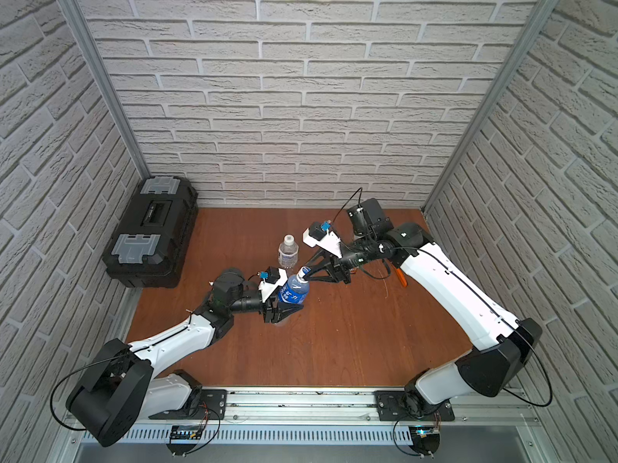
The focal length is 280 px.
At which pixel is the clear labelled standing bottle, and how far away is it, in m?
(288, 253), 0.871 m
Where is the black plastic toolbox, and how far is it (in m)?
(148, 247), 0.870 m
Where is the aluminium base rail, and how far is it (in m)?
(273, 415), 0.761 m
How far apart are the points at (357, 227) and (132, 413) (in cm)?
51.6
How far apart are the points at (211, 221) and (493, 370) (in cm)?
101.7
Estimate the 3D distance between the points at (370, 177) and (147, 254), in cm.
88.5
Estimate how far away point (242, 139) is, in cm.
102.0
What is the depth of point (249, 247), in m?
1.095
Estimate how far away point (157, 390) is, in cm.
54.3
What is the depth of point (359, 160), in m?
1.095
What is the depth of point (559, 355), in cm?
67.4
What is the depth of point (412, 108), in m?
0.927
